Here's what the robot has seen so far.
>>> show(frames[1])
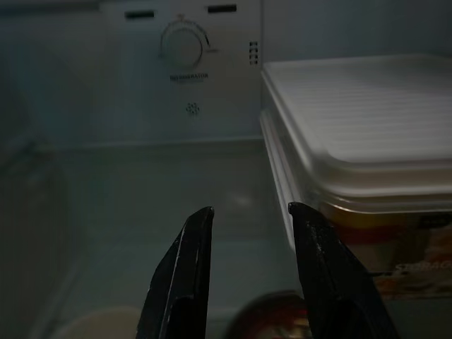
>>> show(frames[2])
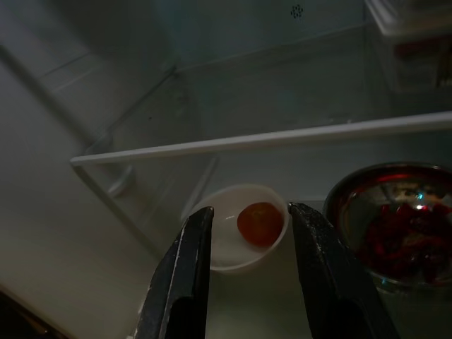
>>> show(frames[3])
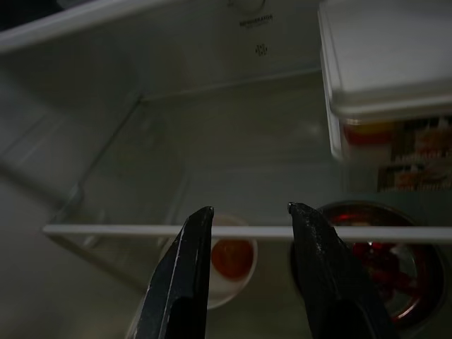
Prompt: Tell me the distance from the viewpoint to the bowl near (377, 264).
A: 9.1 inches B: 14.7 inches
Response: B

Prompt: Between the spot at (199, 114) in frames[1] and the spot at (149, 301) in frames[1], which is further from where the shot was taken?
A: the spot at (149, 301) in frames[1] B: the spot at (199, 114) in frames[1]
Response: B

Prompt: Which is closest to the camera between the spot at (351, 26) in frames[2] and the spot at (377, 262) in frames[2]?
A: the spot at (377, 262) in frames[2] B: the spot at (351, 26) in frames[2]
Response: A

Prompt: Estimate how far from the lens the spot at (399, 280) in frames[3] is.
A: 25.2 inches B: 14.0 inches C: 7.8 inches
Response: B

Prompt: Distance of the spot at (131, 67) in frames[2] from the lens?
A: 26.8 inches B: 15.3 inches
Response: B

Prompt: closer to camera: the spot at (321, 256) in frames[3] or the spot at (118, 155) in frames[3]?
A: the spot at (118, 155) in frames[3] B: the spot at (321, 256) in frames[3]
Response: B

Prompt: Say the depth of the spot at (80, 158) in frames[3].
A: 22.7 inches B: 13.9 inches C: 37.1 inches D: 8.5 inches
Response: B

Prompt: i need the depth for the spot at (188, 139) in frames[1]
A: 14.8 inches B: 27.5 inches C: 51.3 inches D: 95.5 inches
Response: A

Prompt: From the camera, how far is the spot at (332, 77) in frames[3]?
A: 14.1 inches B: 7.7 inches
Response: B

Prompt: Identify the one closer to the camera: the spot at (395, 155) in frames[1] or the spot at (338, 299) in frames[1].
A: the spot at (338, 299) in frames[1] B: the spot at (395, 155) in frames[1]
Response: A

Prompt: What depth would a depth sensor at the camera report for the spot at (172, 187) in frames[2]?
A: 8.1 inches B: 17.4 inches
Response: B

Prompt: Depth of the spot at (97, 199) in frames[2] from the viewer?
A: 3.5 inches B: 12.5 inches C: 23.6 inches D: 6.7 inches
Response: B

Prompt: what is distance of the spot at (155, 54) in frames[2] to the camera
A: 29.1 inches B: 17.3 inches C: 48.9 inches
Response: B

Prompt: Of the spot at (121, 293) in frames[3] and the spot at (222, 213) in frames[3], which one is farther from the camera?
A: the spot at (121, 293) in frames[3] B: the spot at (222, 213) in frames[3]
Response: B

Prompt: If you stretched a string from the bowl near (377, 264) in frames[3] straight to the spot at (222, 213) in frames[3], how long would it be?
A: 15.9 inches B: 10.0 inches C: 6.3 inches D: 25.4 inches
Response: B

